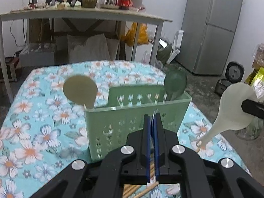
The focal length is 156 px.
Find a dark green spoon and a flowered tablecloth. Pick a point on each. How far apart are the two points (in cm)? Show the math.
Dark green spoon: pixel (175, 82), depth ≈ 28.6 cm
Flowered tablecloth: pixel (30, 134), depth ≈ 26.1 cm
Difference across the image ≈ 33.7 cm
Depth difference = 28.6 - 26.1 = 2.5 cm
Total distance = √(difference across the image² + depth difference²) = √(33.7² + 2.5²) = 33.8 cm
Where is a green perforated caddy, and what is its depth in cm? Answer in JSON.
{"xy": [133, 114], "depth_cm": 22.7}
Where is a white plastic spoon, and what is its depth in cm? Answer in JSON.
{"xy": [233, 109], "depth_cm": 19.9}
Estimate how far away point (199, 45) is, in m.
1.978
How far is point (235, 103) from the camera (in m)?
0.197
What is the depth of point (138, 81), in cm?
57.5
